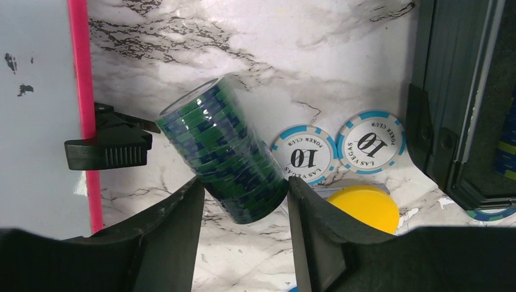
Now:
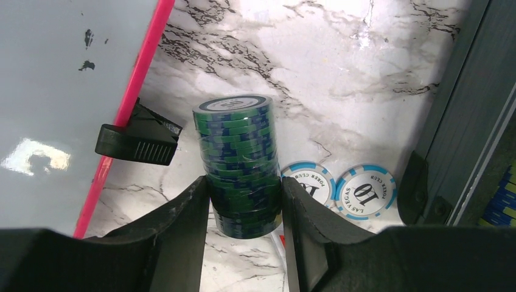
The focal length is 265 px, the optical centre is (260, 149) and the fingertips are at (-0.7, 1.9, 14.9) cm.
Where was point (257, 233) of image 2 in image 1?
[261, 214]
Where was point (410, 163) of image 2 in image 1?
[410, 98]
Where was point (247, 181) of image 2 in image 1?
[227, 168]
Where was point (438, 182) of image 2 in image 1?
[440, 111]
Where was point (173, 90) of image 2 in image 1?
[142, 89]
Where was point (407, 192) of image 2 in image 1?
[413, 131]
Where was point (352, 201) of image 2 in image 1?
[358, 155]
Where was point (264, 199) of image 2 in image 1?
[253, 179]
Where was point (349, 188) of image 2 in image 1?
[351, 142]
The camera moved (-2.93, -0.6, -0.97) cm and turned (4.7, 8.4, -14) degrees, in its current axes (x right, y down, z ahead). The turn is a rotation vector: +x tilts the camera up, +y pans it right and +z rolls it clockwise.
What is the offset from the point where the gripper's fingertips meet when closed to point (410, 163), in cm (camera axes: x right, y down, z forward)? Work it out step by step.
Same point in image 1: (410, 98)
Lens distortion: small
With the camera's turn undone = (410, 98) rotated by (-4.7, -8.4, 14) degrees = (366, 153)
Disparity in x = 366 - 410 = -44 px
Pixels from centre = 366 - 260 = 106 px
Depth = (focal length * move right - pixels from centre * move ahead) / disparity = (265 * (-2.93) - 106 * (-0.97)) / (-44) = (-776.45 - (-102.82)) / (-44) = -673.63 / (-44) = 15.3 cm
Right of the camera = (x - centre x) * depth / focal length = (410 - 260) * 15.3 / 265 = 8.7 cm
Down from the camera = (y - centre y) * depth / focal length = (163 - 149) * 15.3 / 265 = 0.8 cm
Offset = (right, down, depth) - fingertips = (8.7, 0.8, 15.3) - (-0.7, 1.9, 14.9) = (9.4, -1.1, 0.4) cm
Between the fingers? no
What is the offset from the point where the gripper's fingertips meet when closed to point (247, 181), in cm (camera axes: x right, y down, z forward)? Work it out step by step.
Same point in image 1: (227, 168)
Lens distortion: small
With the camera's turn undone = (227, 168) rotated by (-4.7, -8.4, 14) degrees = (180, 177)
Disparity in x = 180 - 247 = -67 px
Pixels from centre = 180 - 260 = -80 px
Depth = (focal length * move right - pixels from centre * move ahead) / disparity = (265 * (-2.93) - (-80) * (-0.97)) / (-67) = (-776.45 - 77.6) / (-67) = -854.05 / (-67) = 12.7 cm
Right of the camera = (x - centre x) * depth / focal length = (247 - 260) * 12.7 / 265 = -0.6 cm
Down from the camera = (y - centre y) * depth / focal length = (181 - 149) * 12.7 / 265 = 1.5 cm
Offset = (right, down, depth) - fingertips = (-0.6, 1.5, 12.7) - (-0.7, 1.9, 14.9) = (0.1, -0.4, -2.2) cm
Between the fingers? no
